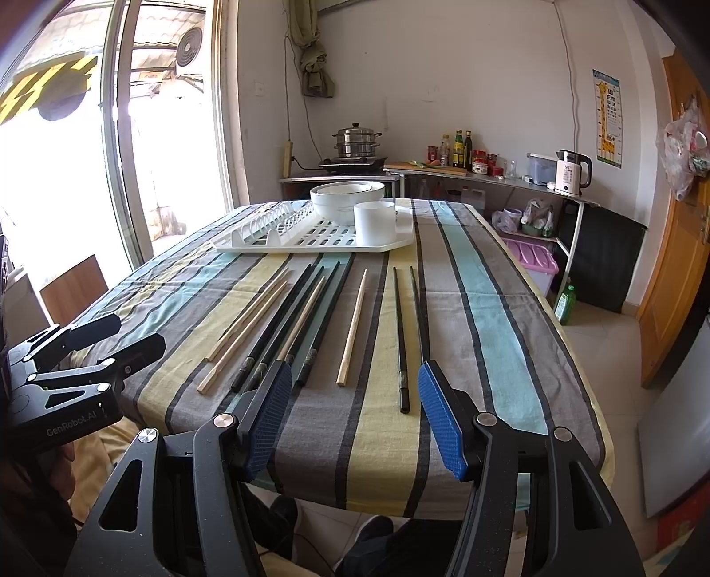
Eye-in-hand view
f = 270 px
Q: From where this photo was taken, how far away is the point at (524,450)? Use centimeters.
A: 6.2 centimeters.
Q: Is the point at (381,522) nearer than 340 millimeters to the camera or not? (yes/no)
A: No.
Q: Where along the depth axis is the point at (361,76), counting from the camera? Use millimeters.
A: 1385 millimeters.
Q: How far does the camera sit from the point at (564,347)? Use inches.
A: 8.5 inches.
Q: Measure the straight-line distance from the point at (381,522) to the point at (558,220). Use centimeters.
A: 180.0 centimeters.
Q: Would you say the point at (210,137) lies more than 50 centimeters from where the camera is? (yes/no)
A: Yes.
